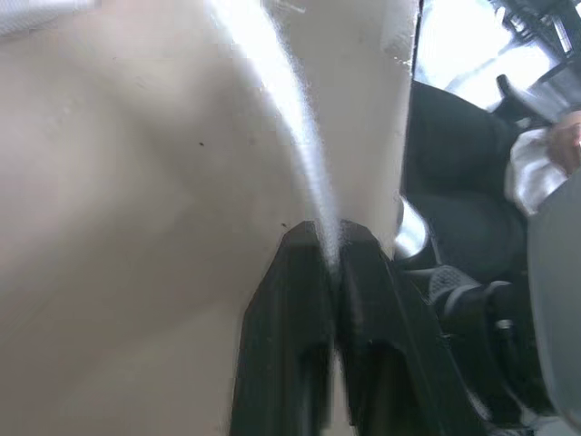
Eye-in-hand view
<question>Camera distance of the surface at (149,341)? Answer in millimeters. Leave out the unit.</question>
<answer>87</answer>
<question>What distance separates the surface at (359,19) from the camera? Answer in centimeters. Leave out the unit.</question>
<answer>20.9</answer>
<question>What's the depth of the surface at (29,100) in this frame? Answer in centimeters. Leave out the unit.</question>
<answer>9.9</answer>
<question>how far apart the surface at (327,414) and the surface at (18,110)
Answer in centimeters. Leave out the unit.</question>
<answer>10.9</answer>
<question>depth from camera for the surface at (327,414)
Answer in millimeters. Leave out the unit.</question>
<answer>67</answer>
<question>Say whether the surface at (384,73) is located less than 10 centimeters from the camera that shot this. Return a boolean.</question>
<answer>False</answer>
